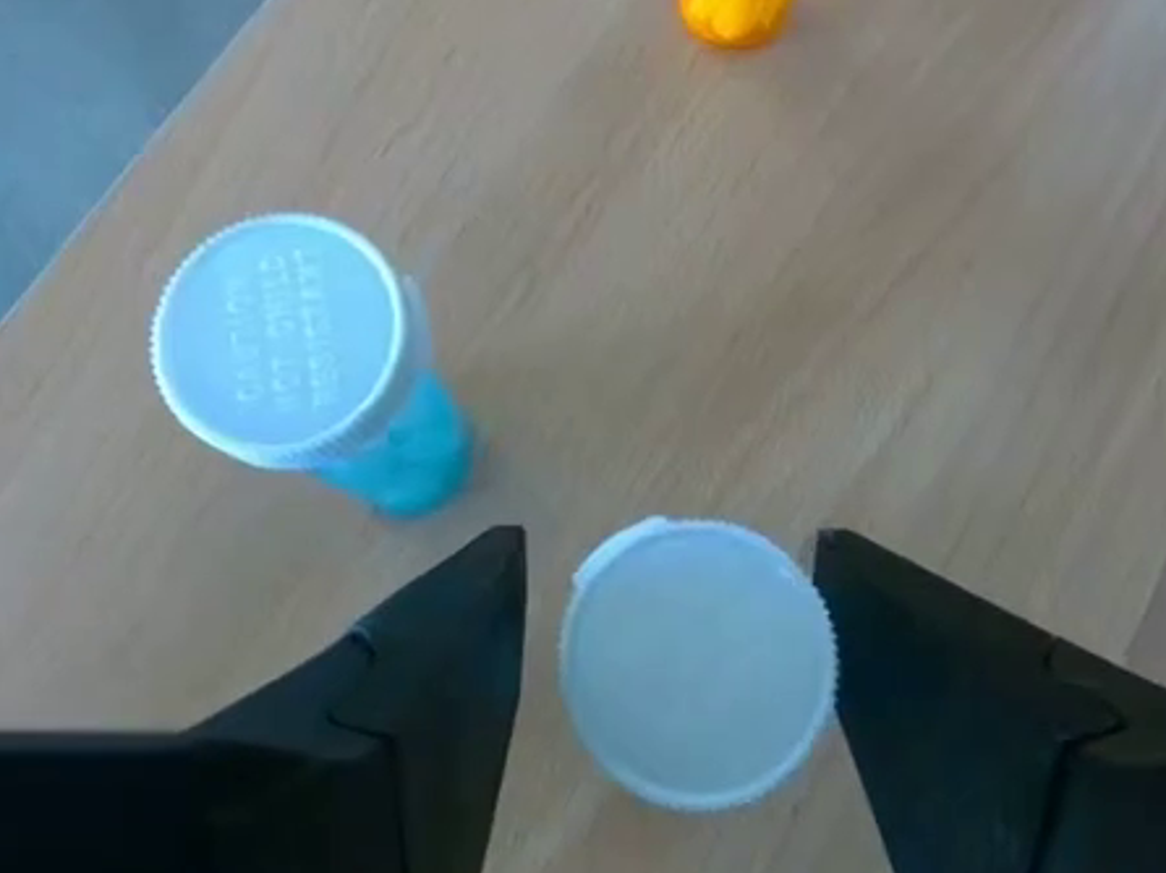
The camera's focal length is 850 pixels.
The estimated width of the white cap seen at (699,639) is 25 millimeters.
